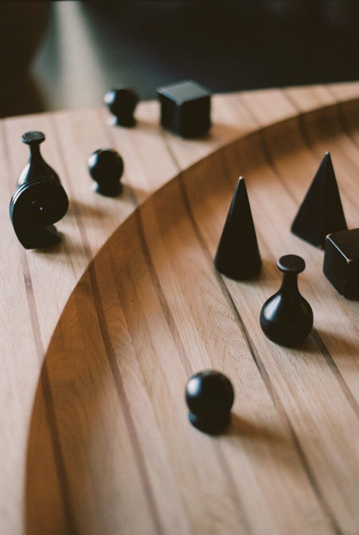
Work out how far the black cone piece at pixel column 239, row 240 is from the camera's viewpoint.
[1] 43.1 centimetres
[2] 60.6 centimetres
1

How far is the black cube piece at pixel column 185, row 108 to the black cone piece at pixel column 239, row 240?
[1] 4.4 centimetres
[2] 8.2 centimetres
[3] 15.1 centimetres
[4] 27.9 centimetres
3

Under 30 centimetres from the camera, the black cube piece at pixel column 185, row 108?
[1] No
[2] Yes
1

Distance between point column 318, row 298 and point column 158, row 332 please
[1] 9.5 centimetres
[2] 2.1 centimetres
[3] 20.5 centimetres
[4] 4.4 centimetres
1

